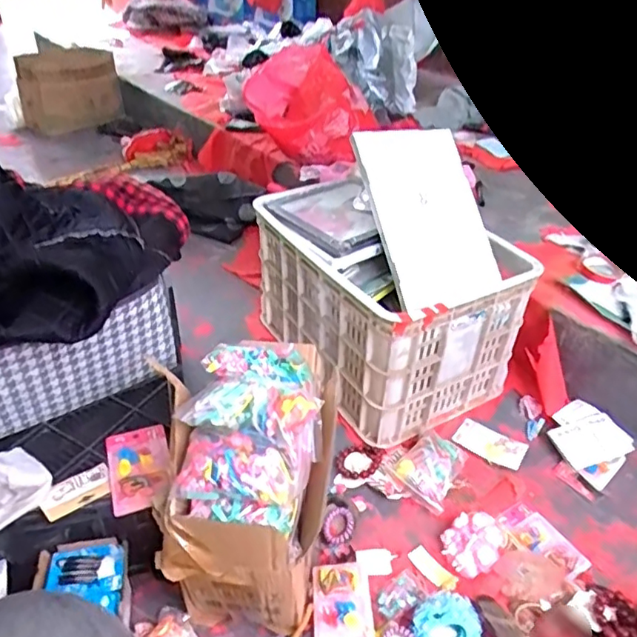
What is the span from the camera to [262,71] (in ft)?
5.068

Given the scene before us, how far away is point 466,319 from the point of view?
3.158 feet

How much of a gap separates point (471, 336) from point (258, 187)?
97.8 centimetres

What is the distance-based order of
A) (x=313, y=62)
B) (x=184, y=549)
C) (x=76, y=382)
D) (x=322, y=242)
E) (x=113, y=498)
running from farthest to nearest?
(x=313, y=62), (x=322, y=242), (x=76, y=382), (x=113, y=498), (x=184, y=549)

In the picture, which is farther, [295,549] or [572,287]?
[572,287]

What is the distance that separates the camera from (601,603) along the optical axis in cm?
78.5

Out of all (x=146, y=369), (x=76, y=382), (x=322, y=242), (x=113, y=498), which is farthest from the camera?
(x=322, y=242)

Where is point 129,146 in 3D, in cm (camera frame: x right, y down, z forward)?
(-69.6, -63.5, 208.8)

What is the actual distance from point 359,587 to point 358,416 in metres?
0.318

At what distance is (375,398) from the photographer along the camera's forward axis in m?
0.989

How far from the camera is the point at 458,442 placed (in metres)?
1.066

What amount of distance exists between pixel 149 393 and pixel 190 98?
166.7cm

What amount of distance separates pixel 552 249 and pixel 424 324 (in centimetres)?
57.1

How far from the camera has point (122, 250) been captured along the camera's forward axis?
0.736 m

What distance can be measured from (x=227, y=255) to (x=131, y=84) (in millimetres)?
1018

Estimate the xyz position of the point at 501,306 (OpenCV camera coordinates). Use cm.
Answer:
(32.3, -2.2, 99.6)

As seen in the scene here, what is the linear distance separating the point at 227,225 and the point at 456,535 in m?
1.075

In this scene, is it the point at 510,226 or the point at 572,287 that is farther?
the point at 510,226

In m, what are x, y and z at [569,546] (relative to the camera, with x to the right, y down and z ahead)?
(0.402, 0.364, 0.904)

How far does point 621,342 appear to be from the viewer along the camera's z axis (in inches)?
40.73

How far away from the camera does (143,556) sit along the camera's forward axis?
0.784m

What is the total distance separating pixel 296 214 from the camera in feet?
3.758
